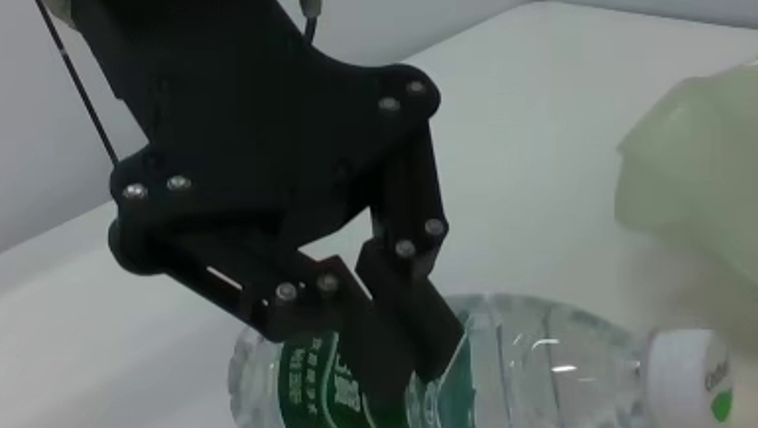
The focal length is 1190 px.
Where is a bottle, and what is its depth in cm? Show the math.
Position in the image: (544, 387)
Edge pixels: (229, 384), (731, 384)
Size in the image = 731 - 229 = 502 px
Physical size ≈ 17.7 cm
Distance = focal length × physical size / size in the image = 1190 × 17.7 / 502 = 42.0 cm
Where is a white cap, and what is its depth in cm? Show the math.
Position in the image: (688, 381)
Edge pixels: (644, 383), (731, 383)
Size in the image = 731 - 644 = 87 px
Physical size ≈ 2.6 cm
Distance = focal length × physical size / size in the image = 1190 × 2.6 / 87 = 35.6 cm
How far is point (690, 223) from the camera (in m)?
0.450
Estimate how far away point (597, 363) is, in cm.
37.9
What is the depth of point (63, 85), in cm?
85.3
